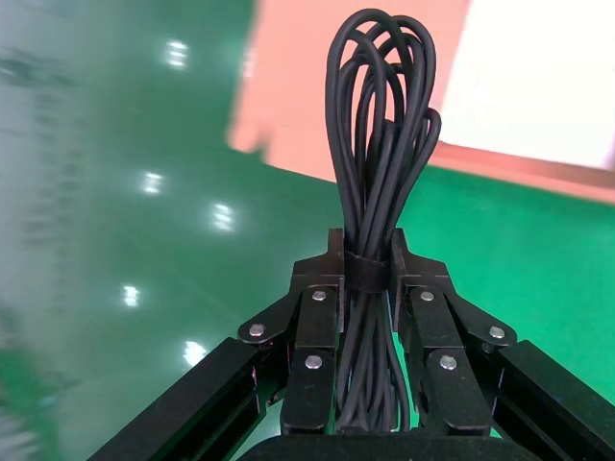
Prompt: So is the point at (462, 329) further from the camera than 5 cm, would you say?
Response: Yes.

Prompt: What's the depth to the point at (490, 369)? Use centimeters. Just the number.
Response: 10.0

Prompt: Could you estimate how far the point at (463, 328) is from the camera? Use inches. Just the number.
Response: 4.2

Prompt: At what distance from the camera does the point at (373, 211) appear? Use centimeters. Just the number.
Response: 14.8

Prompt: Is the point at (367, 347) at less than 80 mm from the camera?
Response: No.

